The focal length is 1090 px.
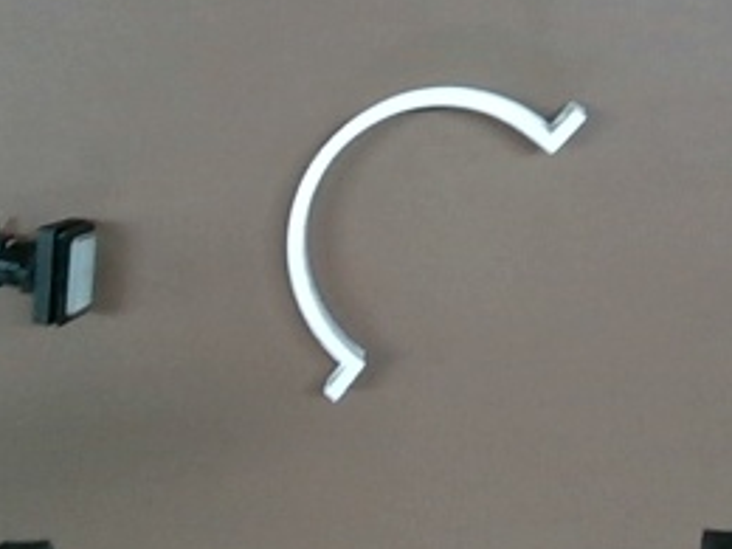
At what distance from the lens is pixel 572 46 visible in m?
0.557

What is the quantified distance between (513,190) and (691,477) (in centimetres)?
19.0

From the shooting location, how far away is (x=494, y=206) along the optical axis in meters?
0.578

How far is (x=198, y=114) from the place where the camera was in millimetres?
573

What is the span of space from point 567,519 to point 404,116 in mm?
241

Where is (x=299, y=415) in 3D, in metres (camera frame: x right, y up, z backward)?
(-0.034, -0.074, -0.608)

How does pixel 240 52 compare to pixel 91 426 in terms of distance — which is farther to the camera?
pixel 91 426

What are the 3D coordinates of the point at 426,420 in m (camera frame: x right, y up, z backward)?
(0.034, -0.078, -0.606)

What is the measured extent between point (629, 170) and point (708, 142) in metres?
0.045

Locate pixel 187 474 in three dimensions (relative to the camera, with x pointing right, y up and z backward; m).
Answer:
(-0.095, -0.106, -0.618)

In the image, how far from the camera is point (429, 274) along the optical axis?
0.588 meters

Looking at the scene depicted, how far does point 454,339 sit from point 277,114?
0.153 metres

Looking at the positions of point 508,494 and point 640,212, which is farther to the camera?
point 508,494

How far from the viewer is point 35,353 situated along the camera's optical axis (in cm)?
60.6

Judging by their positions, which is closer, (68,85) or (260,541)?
(68,85)

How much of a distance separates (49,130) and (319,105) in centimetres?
14.2

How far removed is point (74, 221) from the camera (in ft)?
1.906

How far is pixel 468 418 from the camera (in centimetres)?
60.5

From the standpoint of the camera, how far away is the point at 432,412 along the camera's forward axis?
0.605 meters

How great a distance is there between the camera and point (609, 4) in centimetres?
55.2

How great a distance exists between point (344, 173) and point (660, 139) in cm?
16.8
